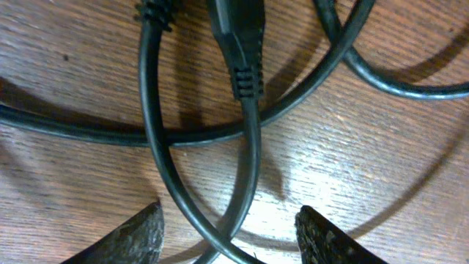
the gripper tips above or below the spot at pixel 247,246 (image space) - above
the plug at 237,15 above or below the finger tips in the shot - above
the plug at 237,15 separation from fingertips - 7 cm
